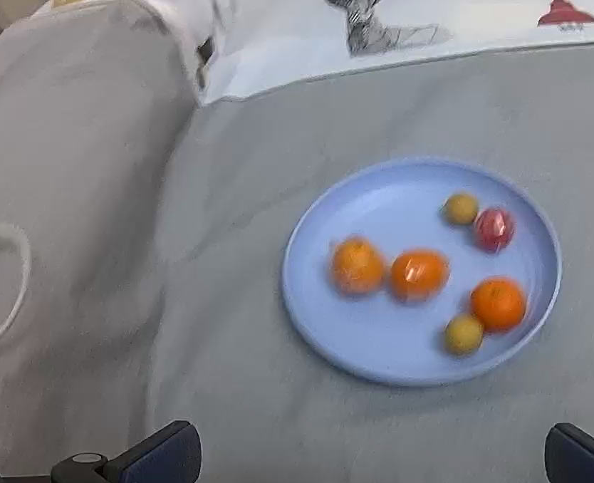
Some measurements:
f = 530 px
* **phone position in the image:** not visible
* **pixel of the blue plate:** (321, 315)
